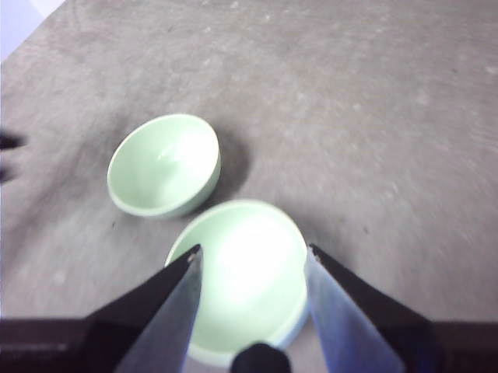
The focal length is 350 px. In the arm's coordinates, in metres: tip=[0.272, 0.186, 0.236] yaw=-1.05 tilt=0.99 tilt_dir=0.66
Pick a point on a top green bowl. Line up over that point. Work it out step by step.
Top green bowl: pixel (163, 172)
Where the gripper would land: (305, 356)
Offset right in the image ≈ -0.165 m
Offset up in the image ≈ 0.215 m
Image right, in the arm's axes = (cos(yaw), sin(yaw)) = (cos(-1.05), sin(-1.05)) = (0.498, -0.867)
Image up, in the arm's axes = (-sin(yaw), cos(yaw)) = (0.867, 0.498)
Move = offset right × image right + offset up × image up = -0.165 × (0.498, -0.867) + 0.215 × (0.867, 0.498) = (0.104, 0.250) m
Goal = tip + move = (0.272, 0.186) + (0.104, 0.250) = (0.376, 0.436) m
Distance to move = √(0.104² + 0.250²) = 0.271 m
Lined up to begin with (within 0.02 m)? 0.271 ≥ 0.02, so no
